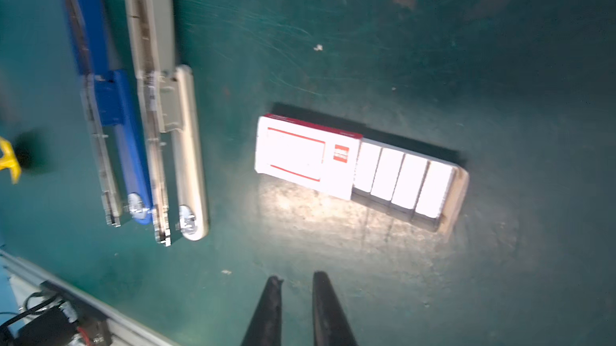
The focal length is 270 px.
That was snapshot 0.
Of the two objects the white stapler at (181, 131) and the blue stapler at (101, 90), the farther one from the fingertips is the blue stapler.
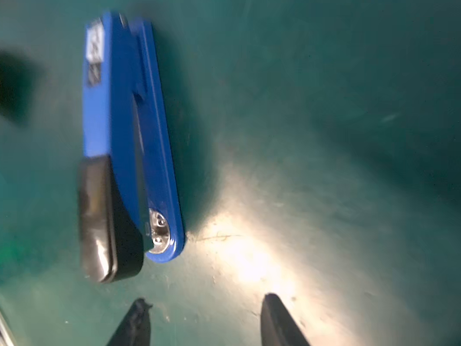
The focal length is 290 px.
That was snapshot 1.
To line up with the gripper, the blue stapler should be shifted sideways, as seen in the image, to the right.
